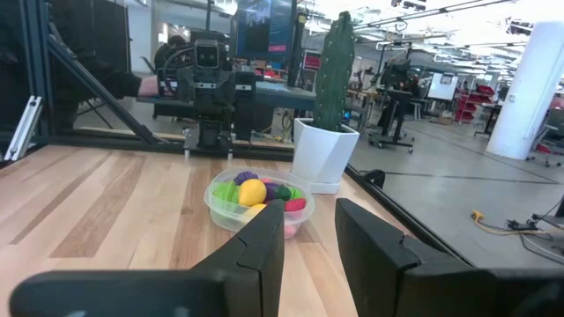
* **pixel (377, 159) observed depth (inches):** 160.4
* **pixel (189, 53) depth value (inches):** 22.9
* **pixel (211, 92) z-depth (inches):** 21.8
